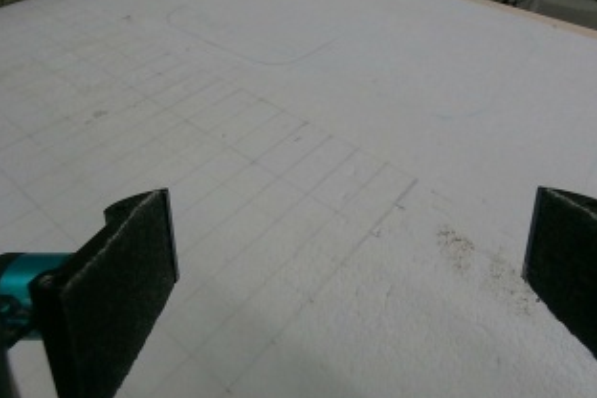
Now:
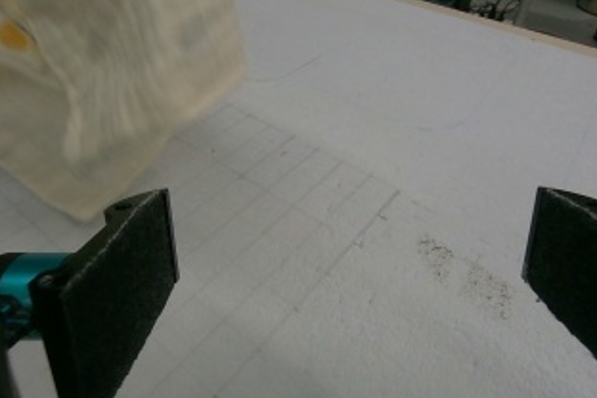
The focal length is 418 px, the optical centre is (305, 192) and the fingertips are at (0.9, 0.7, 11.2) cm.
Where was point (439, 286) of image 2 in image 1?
[459, 279]
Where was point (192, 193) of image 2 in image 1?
[203, 178]
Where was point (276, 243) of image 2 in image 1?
[290, 232]
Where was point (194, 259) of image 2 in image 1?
[205, 246]
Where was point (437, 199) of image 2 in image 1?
[456, 189]
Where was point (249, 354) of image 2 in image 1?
[263, 346]
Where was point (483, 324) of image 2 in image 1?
[505, 320]
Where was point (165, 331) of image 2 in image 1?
[175, 321]
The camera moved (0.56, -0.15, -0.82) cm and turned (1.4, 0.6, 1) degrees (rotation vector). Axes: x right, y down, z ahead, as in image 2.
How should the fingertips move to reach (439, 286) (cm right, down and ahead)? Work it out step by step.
Same point in image 1: (459, 279)
Lens distortion: small, but there's too little parallax to triangulate reliably
Estimated depth ~ 19.3 cm
Right of the camera = (x - centre x) * depth / focal length = (439 - 305) * 19.3 / 418 = 6.2 cm
Down from the camera = (y - centre y) * depth / focal length = (286 - 192) * 19.3 / 418 = 4.3 cm
Offset = (right, down, depth) - fingertips = (6.2, 4.3, 19.3) - (0.9, 0.7, 11.2) = (5.3, 3.6, 8.1) cm
If I closed now, would that point be between the fingertips? no
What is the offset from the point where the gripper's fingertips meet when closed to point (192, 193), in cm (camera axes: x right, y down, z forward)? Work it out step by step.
Same point in image 1: (203, 178)
Lens distortion: small
Corrected for the turn = (203, 178) rotated by (-1.4, -0.6, -1) degrees = (198, 190)
Shift in x = 198 - 192 = 6 px, too small to triangulate
Estimated depth ~ 23.3 cm
Right of the camera = (x - centre x) * depth / focal length = (192 - 305) * 23.3 / 418 = -6.3 cm
Down from the camera = (y - centre y) * depth / focal length = (193 - 192) * 23.3 / 418 = 0.1 cm
Offset = (right, down, depth) - fingertips = (-6.3, 0.1, 23.3) - (0.9, 0.7, 11.2) = (-7.2, -0.6, 12.1) cm
If I closed now, would that point be between the fingertips? no
